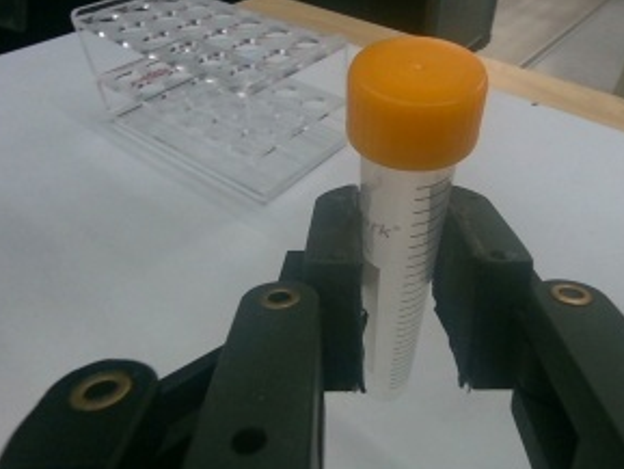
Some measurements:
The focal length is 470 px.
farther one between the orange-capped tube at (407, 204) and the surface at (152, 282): The surface at (152, 282).
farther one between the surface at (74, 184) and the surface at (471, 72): The surface at (74, 184).
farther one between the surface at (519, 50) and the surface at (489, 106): The surface at (519, 50).
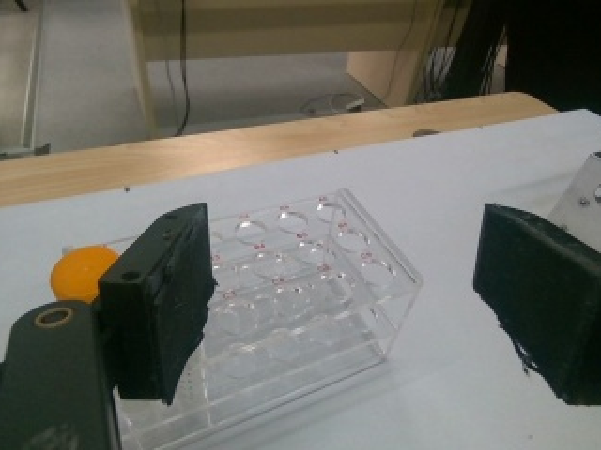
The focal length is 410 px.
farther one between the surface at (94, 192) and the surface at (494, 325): The surface at (94, 192).
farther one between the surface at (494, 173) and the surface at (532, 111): The surface at (532, 111).
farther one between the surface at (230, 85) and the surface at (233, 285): The surface at (230, 85).
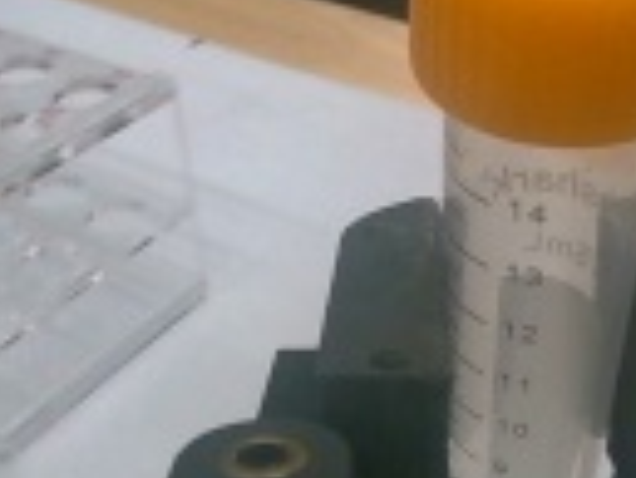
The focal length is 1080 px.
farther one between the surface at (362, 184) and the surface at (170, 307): The surface at (362, 184).
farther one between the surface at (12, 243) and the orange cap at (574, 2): The surface at (12, 243).
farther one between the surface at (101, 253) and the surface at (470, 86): The surface at (101, 253).
